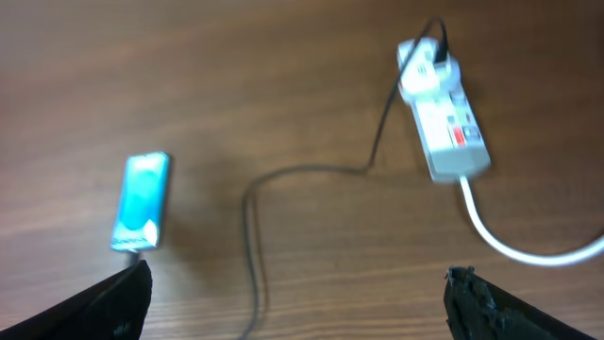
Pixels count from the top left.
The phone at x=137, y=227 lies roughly 40 cm from the fingertips.
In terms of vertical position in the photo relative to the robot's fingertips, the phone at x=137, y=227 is further up.
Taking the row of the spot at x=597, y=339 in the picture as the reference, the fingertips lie above it.
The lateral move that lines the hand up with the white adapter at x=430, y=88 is 16 cm right.
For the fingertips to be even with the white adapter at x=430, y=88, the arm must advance 30 cm.
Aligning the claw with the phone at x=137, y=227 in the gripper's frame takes 22 cm left and 18 cm down.
